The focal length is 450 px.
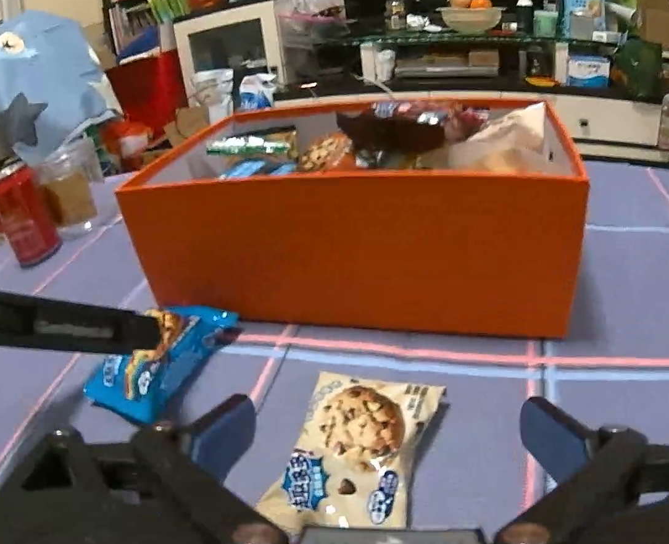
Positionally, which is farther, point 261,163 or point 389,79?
point 389,79

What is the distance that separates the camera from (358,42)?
151.1 cm

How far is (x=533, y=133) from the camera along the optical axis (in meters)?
0.243

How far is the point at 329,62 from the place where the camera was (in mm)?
1708

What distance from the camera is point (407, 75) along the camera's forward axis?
1.502 m

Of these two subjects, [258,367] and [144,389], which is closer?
[144,389]

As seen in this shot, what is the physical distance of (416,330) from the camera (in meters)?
0.269

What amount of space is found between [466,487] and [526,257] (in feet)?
0.386

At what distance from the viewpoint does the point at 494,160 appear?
9.76 inches

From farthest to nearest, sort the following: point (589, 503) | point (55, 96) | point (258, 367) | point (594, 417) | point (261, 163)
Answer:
point (55, 96) > point (261, 163) > point (258, 367) > point (594, 417) > point (589, 503)

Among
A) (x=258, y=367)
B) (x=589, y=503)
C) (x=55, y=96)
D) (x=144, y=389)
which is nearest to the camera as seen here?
(x=589, y=503)

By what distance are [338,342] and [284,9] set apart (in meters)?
1.674

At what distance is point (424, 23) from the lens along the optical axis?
57.46 inches

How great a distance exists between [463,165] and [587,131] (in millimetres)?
1372

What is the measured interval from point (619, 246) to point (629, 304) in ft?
0.256

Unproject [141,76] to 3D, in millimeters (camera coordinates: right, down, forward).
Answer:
(-839, -822, 1709)

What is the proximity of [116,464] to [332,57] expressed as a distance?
184.0 cm

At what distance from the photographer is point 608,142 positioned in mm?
1311

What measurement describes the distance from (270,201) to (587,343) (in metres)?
0.199

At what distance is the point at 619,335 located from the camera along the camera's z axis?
237mm

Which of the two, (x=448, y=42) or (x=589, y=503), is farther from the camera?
(x=448, y=42)

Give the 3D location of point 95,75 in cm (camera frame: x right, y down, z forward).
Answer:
(-86.4, -68.8, 136.2)

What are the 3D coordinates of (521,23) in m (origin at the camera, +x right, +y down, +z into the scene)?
(0.620, -0.879, 1.341)
